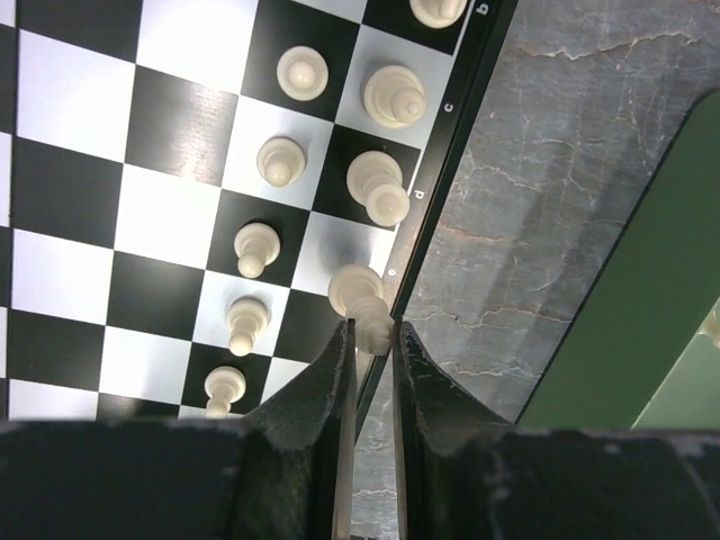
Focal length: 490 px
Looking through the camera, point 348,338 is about 0.125m away.
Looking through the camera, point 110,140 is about 0.160m away.
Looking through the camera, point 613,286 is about 0.204m away.
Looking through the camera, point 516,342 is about 0.228m away.
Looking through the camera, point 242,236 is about 0.171m away.
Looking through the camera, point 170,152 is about 0.163m away.
